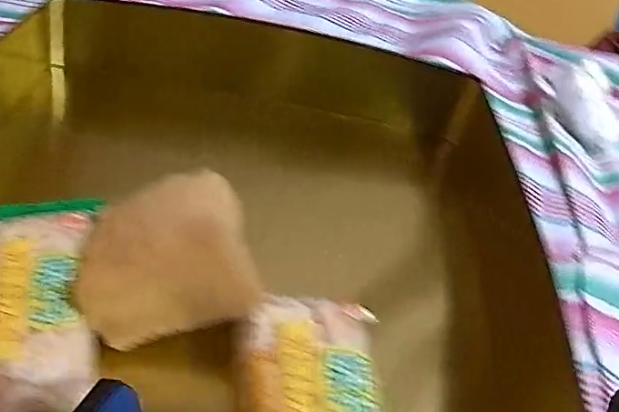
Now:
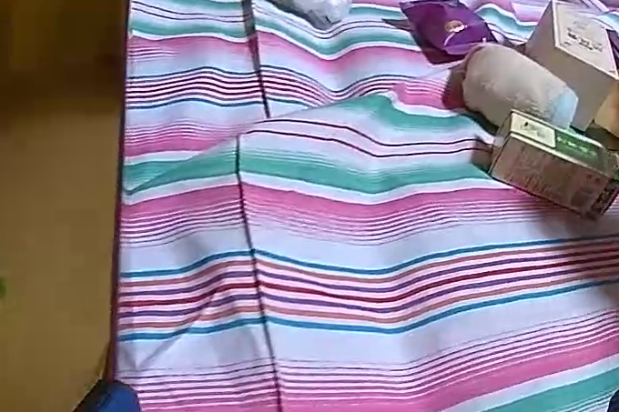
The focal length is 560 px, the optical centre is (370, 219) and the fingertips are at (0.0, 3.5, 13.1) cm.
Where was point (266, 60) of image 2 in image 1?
[570, 182]
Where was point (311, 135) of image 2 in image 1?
out of view
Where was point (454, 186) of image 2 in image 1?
out of view
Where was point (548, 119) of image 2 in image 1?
out of view
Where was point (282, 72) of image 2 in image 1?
[582, 197]
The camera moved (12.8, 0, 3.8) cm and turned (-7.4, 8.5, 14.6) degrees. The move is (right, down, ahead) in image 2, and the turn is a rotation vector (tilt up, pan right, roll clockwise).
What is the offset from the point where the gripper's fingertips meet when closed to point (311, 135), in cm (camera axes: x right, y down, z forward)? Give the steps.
Same point in image 1: out of view, so can't triangulate
Depth ~ 26.9 cm
Right of the camera = (x - centre x) * depth / focal length = (311 - 370) * 26.9 / 560 = -2.8 cm
Down from the camera = (y - centre y) * depth / focal length = (135 - 219) * 26.9 / 560 = -4.0 cm
Offset = (right, down, depth) - fingertips = (-2.8, -4.0, 26.9) - (0.0, 3.5, 13.1) = (-2.8, -7.5, 13.8) cm
Between the fingers? no
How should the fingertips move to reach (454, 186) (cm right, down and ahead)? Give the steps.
Same point in image 1: out of view, so can't triangulate
Depth ~ 29.1 cm
Right of the camera = (x - centre x) * depth / focal length = (454 - 370) * 29.1 / 560 = 4.4 cm
Down from the camera = (y - centre y) * depth / focal length = (186 - 219) * 29.1 / 560 = -1.7 cm
Offset = (right, down, depth) - fingertips = (4.4, -1.7, 29.1) - (0.0, 3.5, 13.1) = (4.4, -5.2, 16.0) cm
Between the fingers? no
